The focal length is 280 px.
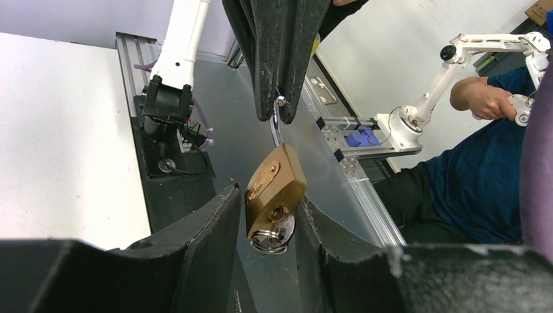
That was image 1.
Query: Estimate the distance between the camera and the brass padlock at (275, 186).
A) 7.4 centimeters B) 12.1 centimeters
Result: B)
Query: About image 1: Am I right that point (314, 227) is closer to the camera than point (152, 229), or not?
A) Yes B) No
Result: A)
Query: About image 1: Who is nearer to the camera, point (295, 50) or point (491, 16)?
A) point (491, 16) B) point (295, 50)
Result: B)
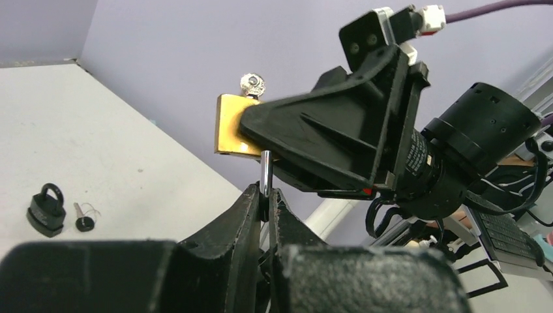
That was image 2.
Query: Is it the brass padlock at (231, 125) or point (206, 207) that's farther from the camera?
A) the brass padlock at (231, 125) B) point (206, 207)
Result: B)
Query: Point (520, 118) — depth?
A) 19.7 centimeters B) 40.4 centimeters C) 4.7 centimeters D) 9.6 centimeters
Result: A)
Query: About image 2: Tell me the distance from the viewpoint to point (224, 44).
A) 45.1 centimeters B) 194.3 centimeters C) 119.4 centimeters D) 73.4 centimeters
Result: D)
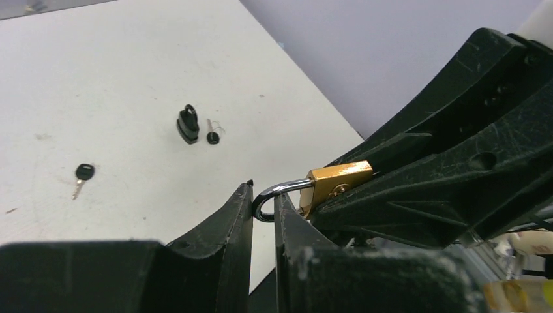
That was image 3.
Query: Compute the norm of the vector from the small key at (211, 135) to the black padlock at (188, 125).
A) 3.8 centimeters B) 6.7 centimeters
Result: B)
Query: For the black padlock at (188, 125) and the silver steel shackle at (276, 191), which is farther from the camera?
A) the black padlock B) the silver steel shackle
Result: A)
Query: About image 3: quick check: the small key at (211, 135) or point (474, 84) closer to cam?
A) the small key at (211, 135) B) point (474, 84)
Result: B)
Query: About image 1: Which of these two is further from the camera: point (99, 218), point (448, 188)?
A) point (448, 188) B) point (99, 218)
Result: A)
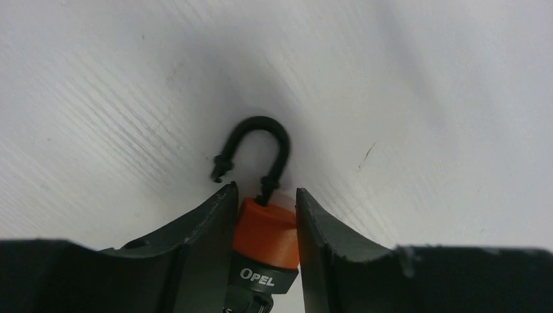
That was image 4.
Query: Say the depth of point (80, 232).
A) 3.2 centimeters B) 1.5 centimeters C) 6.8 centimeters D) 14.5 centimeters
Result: D)
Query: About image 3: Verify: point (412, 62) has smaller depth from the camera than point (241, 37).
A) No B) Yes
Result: B)
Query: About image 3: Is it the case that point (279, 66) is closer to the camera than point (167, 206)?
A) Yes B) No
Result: B)
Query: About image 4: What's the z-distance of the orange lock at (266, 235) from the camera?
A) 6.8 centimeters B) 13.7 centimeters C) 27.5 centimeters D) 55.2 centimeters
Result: B)
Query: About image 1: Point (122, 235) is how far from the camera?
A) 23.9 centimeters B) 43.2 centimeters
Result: B)
